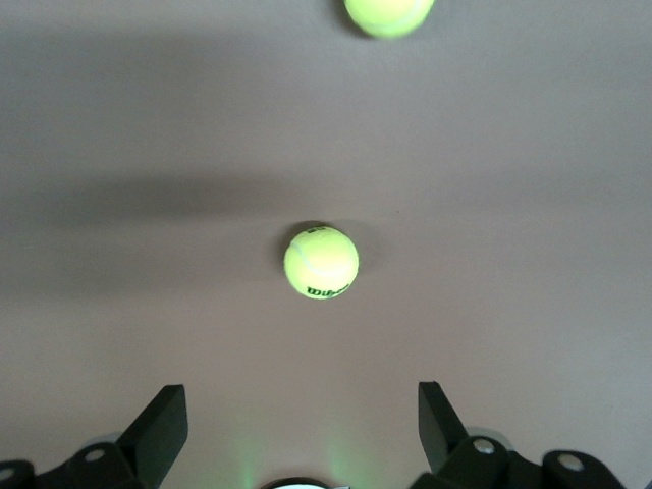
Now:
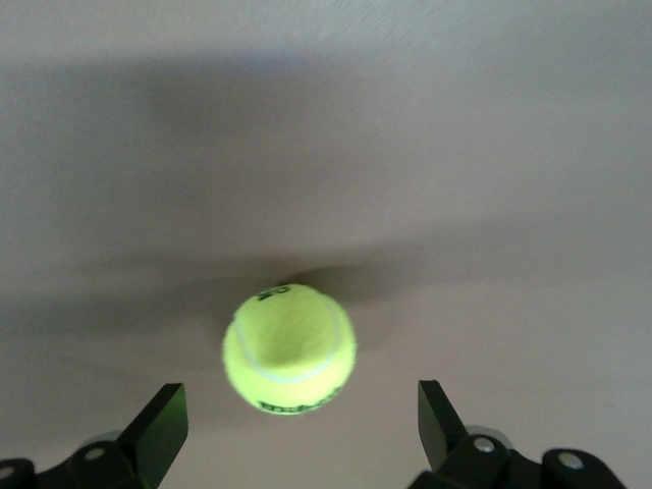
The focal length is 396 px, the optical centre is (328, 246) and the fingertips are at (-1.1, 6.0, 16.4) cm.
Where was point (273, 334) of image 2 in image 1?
[318, 250]
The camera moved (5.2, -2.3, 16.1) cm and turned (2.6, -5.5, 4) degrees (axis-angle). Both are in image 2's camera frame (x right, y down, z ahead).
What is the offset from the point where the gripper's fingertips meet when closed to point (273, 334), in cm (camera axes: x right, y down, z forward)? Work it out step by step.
Same point in image 1: (318, 250)
Lens distortion: small
With the camera's turn undone = (318, 250) rotated by (-2.6, 5.5, -4) degrees = (357, 267)
Disparity in x = 357 − 273 = 84 px
Pixels from centre = 357 − 328 = 29 px
Depth = (focal length × move right − pixels from centre × move ahead) / disparity = (396 × 5.2 − 29 × 16.1) / 84 = (2059.2 − 466.9) / 84 = 1592.3 / 84 = 19.0 cm
Right of the camera = (x − centre x) × depth / focal length = (273 − 328) × 19.0 / 396 = -2.6 cm
Down from the camera = (y − centre y) × depth / focal length = (334 − 246) × 19.0 / 396 = 4.2 cm
Offset = (right, down, depth) − fingertips = (-2.6, 4.2, 19.0) − (-1.1, 6.0, 16.4) = (-1.5, -1.8, 2.6) cm
Would the fingertips close on that exact spot? no
